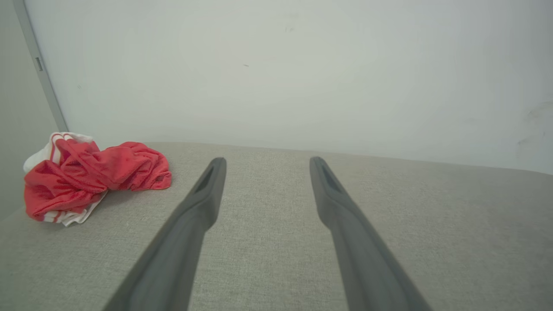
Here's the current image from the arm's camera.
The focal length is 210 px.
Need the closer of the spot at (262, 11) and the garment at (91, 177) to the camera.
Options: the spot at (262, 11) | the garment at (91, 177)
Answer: the garment at (91, 177)
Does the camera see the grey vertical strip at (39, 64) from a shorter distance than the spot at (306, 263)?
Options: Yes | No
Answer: No
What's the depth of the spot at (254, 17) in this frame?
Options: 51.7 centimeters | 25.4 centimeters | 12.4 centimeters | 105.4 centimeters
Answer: 51.7 centimeters
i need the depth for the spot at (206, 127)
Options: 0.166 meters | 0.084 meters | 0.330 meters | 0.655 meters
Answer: 0.655 meters
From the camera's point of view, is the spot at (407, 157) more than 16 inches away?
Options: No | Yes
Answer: Yes
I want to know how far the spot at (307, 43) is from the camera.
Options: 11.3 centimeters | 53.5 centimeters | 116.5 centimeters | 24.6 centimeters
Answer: 53.5 centimeters
